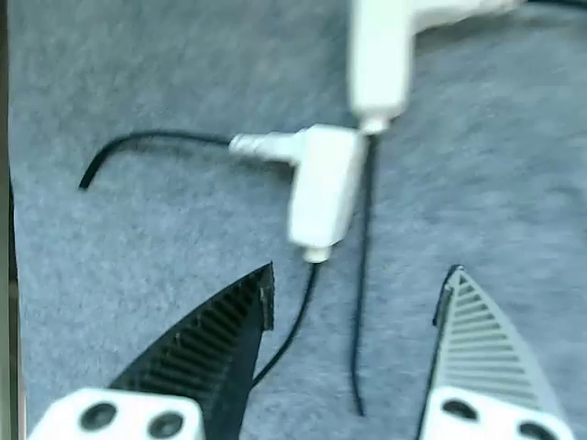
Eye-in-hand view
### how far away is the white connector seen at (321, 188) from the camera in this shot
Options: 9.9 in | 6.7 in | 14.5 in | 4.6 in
6.7 in

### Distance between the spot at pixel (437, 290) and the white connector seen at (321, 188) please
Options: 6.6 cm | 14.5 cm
6.6 cm

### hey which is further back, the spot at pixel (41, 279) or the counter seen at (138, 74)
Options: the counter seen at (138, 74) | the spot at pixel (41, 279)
the spot at pixel (41, 279)

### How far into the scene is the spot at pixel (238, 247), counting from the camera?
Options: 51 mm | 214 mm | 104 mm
214 mm

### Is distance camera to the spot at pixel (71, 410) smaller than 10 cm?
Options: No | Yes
Yes

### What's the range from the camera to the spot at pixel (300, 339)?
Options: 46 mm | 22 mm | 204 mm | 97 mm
204 mm

